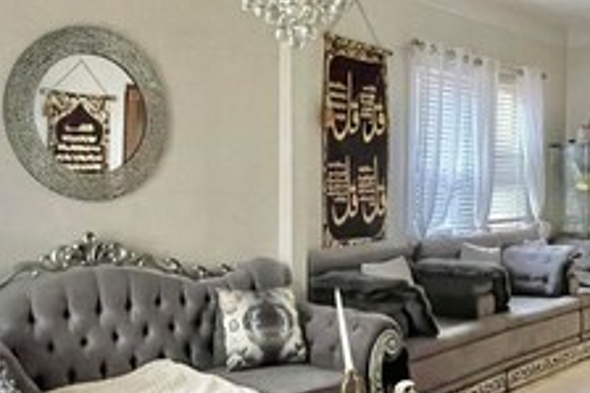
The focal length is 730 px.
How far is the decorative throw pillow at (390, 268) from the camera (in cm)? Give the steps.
Opposite edges: (360, 265), (412, 272)
Real span: about 32.7 cm
Apparent span = sqrt((412 - 360)^2 + (272 - 265)^2) = 52 px
Depth = focal length * real span / apparent span = 730 * 32.7 / 52 = 459.1 cm
